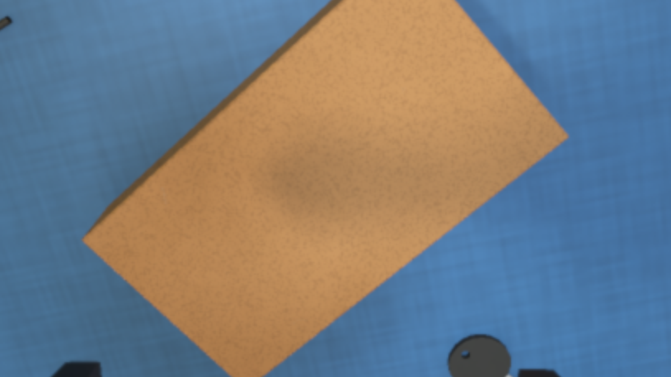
the box at 325,170-the spot at pixel 503,218 closer to camera - The box at 325,170.
the key at 482,363 camera distance - 31.2 cm.
the spot at pixel 515,259 depth value - 29.8 cm.
